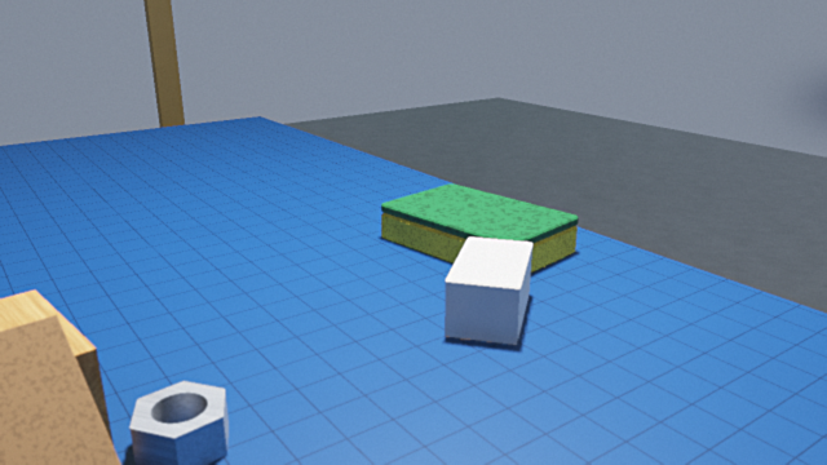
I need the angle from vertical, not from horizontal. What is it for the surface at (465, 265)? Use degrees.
Roughly 90°.
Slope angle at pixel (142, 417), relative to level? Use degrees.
Roughly 0°.
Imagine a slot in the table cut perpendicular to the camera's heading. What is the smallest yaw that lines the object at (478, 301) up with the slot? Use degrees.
Roughly 75°.
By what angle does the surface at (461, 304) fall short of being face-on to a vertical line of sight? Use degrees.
Roughly 90°.
